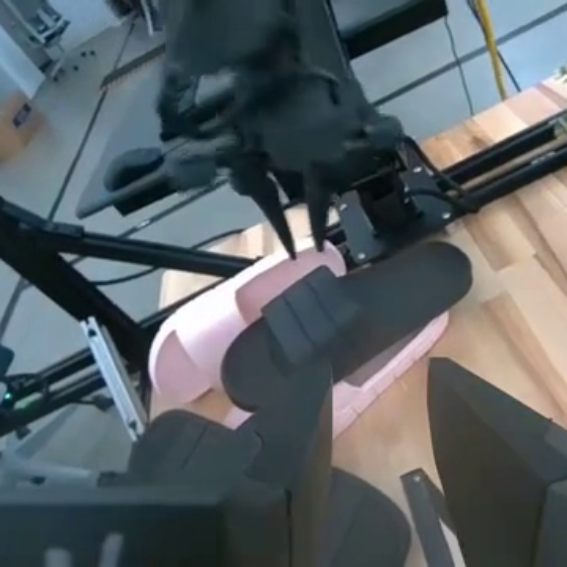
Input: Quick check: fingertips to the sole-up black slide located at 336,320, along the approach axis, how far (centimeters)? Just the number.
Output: 29.7
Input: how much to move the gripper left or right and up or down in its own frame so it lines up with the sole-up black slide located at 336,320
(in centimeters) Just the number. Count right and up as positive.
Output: (-1.2, -12.3)
